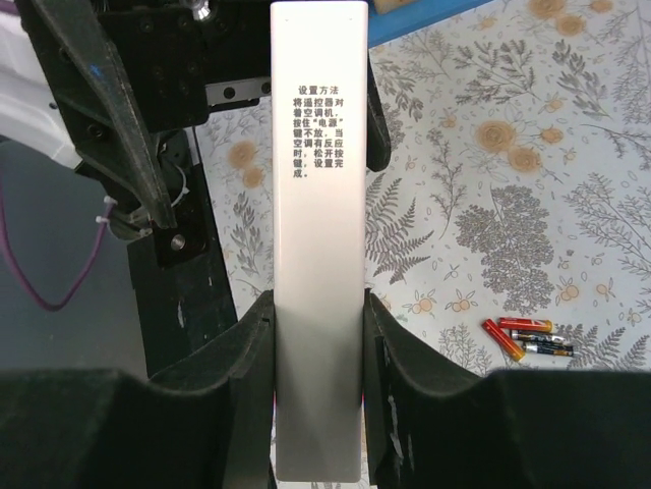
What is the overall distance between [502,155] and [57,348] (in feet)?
1.899

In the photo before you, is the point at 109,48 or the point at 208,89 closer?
the point at 109,48

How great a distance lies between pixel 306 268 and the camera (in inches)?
4.83

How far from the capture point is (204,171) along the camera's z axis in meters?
0.520

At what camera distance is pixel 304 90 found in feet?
0.385

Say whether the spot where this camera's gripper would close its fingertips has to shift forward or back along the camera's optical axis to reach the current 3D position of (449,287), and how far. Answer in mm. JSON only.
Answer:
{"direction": "forward", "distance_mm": 244}

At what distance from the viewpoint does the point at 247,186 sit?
49.5 cm

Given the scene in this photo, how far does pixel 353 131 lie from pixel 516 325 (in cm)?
30.8

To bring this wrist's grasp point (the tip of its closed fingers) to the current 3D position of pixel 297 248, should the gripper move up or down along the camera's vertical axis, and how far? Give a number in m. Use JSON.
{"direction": "up", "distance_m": 0.019}

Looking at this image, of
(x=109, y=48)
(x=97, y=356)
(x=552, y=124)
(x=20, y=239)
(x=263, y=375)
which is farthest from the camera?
(x=20, y=239)

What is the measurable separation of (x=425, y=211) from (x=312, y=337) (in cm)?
32.6

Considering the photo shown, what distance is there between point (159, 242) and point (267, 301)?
42.0 centimetres

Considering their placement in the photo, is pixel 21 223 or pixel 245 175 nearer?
pixel 245 175

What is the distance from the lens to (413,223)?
42.3 cm

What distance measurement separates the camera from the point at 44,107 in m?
0.347

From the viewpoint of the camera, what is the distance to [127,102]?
0.127 metres

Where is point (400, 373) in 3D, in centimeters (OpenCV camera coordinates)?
(1.4, 2.4, 7.6)

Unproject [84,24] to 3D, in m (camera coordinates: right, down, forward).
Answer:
(-0.077, -0.072, 0.126)

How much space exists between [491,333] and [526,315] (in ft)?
0.122

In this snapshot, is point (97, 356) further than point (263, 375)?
Yes

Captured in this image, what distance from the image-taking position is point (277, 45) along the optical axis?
11.6cm

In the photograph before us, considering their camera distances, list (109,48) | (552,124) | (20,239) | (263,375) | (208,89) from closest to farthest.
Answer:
(263,375)
(109,48)
(208,89)
(552,124)
(20,239)

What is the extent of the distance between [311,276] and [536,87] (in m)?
0.431

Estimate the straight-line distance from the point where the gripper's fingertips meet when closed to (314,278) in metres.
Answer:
0.028

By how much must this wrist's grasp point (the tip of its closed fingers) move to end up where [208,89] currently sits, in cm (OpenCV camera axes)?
(-5.6, -9.6, 4.3)

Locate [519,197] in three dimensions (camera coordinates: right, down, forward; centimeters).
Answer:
(19.5, -5.2, 40.2)

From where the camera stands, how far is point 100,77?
12.5cm
